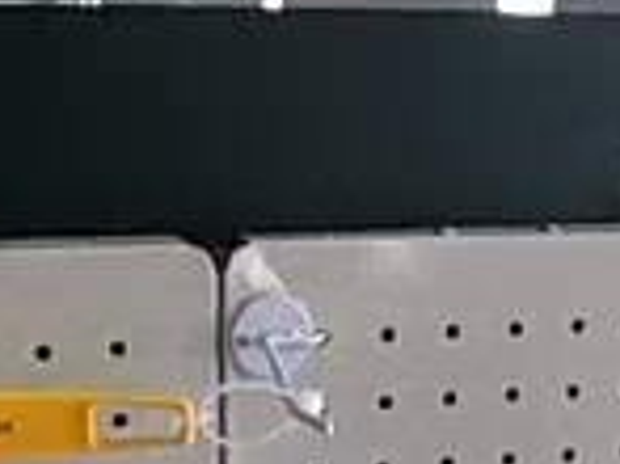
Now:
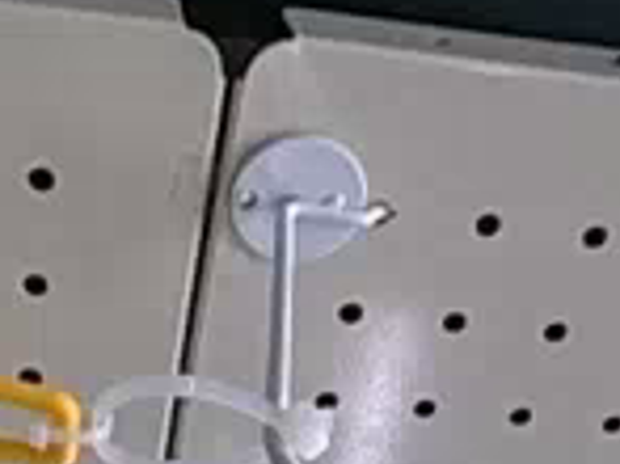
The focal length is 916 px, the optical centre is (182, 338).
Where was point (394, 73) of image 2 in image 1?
[310, 253]
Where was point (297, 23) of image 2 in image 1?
[248, 235]
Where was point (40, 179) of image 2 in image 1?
[115, 351]
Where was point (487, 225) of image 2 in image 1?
[387, 335]
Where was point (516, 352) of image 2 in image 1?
[430, 416]
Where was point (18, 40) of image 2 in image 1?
[98, 267]
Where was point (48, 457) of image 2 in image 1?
[179, 441]
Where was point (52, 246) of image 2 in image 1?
[128, 391]
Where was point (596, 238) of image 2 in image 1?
[454, 332]
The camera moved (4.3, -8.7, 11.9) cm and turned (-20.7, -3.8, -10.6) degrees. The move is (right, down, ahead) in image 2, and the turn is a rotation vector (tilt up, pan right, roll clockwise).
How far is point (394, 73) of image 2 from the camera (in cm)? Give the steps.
In image 1: (310, 253)
Lens distortion: small
Without the rotation = (310, 253) rotated by (20.7, 3.8, 10.6) degrees = (438, -75)
Shift in y = -75 - 73 = -148 px
Pixels from centre = -75 - 338 = -413 px
Depth = (focal length * move down - pixels from centre * move ahead) / shift = (916 * (-8.7) - (-413) * 11.9) / (-148) = (-7969.2 - (-4914.7)) / (-148) = -3054.5 / (-148) = 20.6 cm
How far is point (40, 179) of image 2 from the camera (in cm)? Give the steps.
In image 1: (115, 351)
Lens distortion: small
Without the rotation = (115, 351) rotated by (20.7, 3.8, 10.6) degrees = (205, 1)
Shift in y = 1 - 179 = -178 px
Pixels from centre = 1 - 338 = -337 px
Depth = (focal length * move down - pixels from centre * move ahead) / shift = (916 * (-8.7) - (-337) * 11.9) / (-178) = (-7969.2 - (-4010.3)) / (-178) = -3958.9 / (-178) = 22.2 cm
